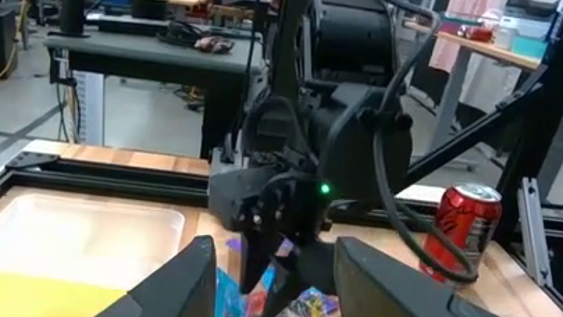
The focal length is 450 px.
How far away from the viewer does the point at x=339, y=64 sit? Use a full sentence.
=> The point at x=339, y=64 lies at roughly 0.362 meters from the camera.
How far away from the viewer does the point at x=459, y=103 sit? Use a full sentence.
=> The point at x=459, y=103 lies at roughly 3.837 meters from the camera.
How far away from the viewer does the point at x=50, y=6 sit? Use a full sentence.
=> The point at x=50, y=6 lies at roughly 5.331 meters from the camera.
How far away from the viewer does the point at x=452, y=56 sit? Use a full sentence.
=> The point at x=452, y=56 lies at roughly 3.633 meters from the camera.
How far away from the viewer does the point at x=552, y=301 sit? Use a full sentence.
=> The point at x=552, y=301 lies at roughly 0.586 meters from the camera.
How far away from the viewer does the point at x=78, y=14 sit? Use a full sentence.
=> The point at x=78, y=14 lies at roughly 0.925 meters from the camera.
